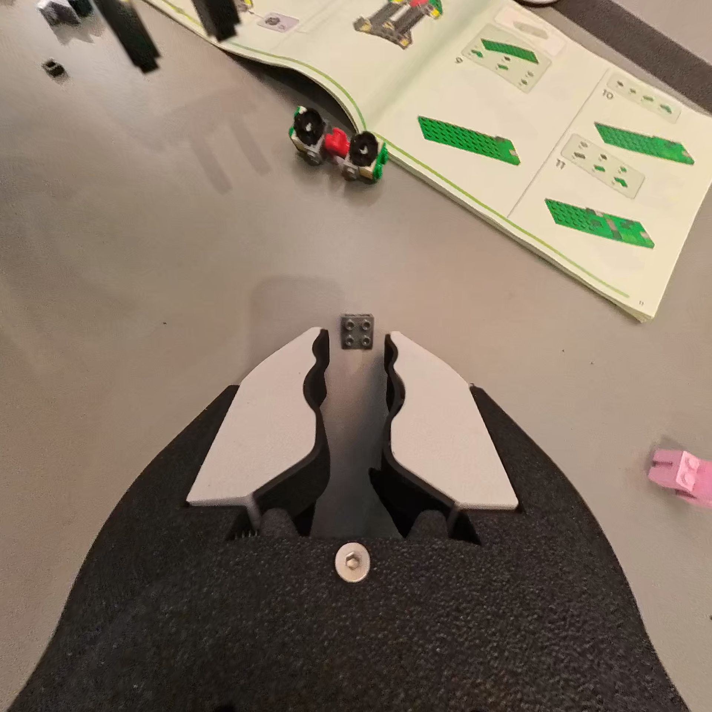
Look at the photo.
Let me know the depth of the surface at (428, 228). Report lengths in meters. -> 0.174 meters
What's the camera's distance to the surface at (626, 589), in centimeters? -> 5.0 centimeters
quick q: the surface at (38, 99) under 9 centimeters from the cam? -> no
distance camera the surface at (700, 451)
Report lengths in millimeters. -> 155 millimeters
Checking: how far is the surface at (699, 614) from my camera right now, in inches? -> 5.3 inches
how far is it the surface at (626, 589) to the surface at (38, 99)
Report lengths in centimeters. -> 32.0 centimeters
